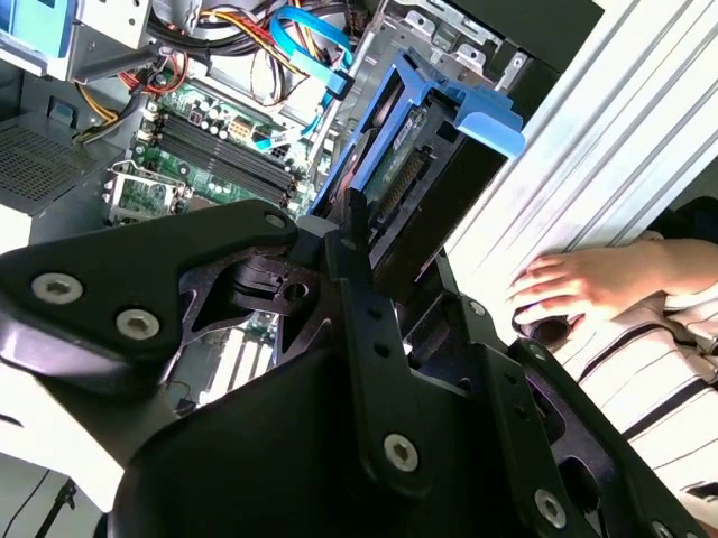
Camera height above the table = 0.44 m
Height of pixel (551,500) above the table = 0.40 m
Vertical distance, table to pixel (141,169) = 0.02 m
